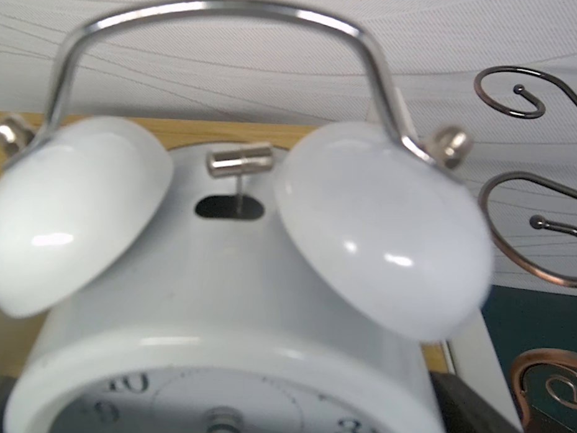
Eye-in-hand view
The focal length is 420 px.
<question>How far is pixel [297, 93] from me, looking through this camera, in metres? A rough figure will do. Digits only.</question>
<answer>0.42</answer>
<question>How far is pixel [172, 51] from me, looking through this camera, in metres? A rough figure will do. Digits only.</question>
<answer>0.38</answer>
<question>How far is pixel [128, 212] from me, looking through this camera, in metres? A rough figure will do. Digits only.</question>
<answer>0.07</answer>
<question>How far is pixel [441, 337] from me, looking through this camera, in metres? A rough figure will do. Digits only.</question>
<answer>0.08</answer>
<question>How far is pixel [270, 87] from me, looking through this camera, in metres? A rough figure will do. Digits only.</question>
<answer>0.41</answer>
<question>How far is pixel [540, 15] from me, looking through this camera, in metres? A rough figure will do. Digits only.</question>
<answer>0.36</answer>
